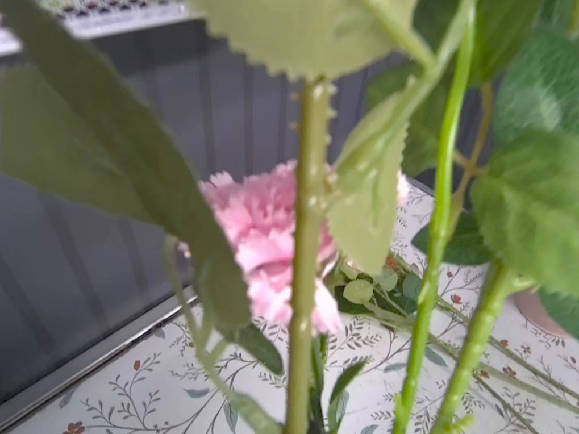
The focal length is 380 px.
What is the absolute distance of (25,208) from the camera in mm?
321

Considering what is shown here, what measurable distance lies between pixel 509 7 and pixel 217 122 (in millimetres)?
345

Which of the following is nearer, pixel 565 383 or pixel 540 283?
pixel 540 283

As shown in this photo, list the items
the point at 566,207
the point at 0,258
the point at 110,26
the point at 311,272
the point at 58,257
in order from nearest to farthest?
the point at 311,272
the point at 566,207
the point at 110,26
the point at 0,258
the point at 58,257

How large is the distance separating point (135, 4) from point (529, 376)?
0.525 meters

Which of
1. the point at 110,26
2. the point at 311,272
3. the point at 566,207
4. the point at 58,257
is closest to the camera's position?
the point at 311,272

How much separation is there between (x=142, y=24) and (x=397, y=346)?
418 mm

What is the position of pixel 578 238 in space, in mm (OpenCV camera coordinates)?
(72, 5, 95)

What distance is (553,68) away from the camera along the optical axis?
0.098 metres

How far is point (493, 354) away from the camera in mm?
468

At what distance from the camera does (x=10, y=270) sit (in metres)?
0.338

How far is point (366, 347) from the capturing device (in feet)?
1.515

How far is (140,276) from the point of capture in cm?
44.6

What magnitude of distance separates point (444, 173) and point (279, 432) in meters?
0.078

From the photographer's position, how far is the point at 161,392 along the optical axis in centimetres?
40.8

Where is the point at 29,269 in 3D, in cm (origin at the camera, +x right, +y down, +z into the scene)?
(-23.8, 4.5, 34.9)

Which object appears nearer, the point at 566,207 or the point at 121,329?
the point at 566,207

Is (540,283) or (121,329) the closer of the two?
(540,283)

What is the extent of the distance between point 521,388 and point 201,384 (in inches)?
14.37

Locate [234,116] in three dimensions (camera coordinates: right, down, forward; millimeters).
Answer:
(-61, -105, 429)

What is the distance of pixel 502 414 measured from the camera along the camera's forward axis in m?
0.415

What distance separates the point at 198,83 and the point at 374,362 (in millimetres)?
350

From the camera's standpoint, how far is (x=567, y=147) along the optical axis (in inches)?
3.85
